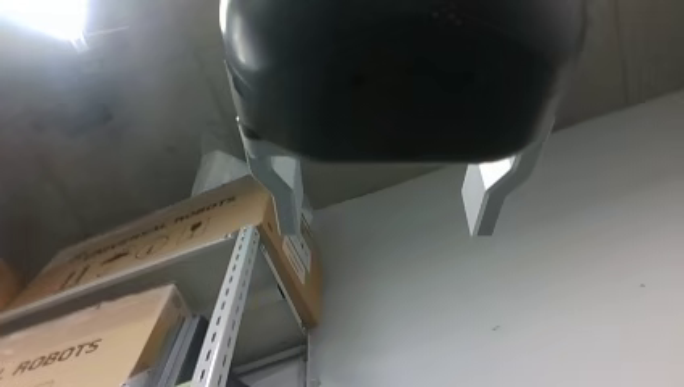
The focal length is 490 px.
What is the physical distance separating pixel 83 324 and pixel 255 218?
0.527 meters

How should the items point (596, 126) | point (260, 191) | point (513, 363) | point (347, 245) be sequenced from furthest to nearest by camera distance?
point (596, 126) → point (347, 245) → point (260, 191) → point (513, 363)

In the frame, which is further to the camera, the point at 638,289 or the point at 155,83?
the point at 155,83

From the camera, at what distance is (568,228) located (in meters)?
1.637

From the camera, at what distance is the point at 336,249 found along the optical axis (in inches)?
79.77

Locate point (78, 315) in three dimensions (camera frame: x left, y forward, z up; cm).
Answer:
(74.6, 136.3, -29.5)

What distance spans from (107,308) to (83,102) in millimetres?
1176

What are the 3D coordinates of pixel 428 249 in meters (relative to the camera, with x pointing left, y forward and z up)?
(-0.297, 1.804, -0.149)

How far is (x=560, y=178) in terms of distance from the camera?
193.9cm

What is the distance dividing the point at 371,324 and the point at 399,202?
818mm

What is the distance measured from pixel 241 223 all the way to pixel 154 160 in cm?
106.2

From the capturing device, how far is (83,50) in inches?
79.37

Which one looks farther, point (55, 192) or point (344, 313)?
point (55, 192)

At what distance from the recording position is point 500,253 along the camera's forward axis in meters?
1.636

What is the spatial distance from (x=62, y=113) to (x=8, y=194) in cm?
49.3

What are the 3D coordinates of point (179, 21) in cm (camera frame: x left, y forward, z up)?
(68.3, 200.4, 76.2)

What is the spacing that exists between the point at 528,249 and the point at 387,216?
67.7 centimetres

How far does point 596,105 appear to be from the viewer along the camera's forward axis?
7.570 feet

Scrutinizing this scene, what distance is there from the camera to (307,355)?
4.836 ft

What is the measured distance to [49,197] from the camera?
7.530ft

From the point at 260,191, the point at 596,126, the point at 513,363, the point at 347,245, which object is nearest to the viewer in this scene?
the point at 513,363

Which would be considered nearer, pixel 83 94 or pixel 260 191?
pixel 260 191

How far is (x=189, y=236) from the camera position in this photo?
1.483 meters
